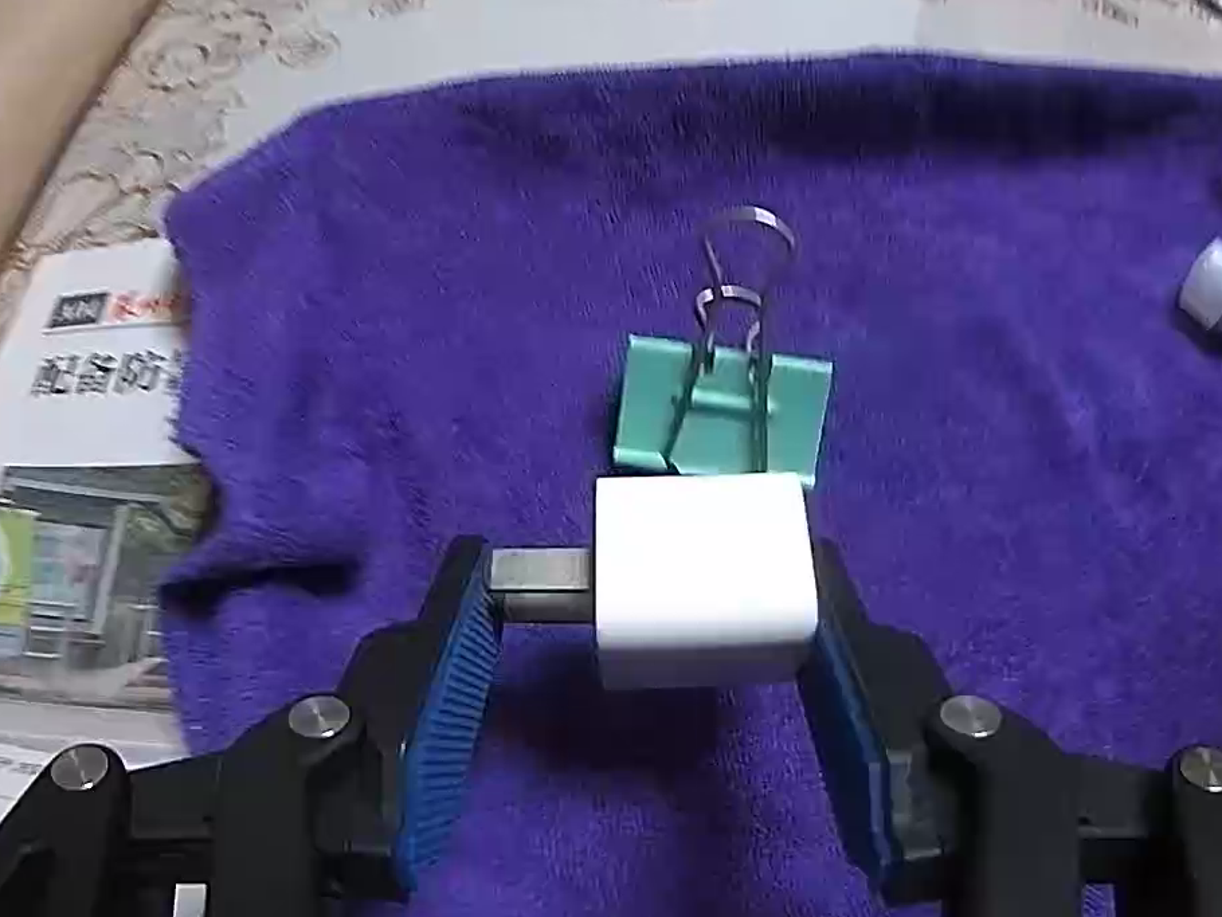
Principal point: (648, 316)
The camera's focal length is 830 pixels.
**What is the position of the green binder clip expressed in the camera frame? Axes: x right, y down, z forward. Answer in inches.**
(0.5, 0.5, 6.5)

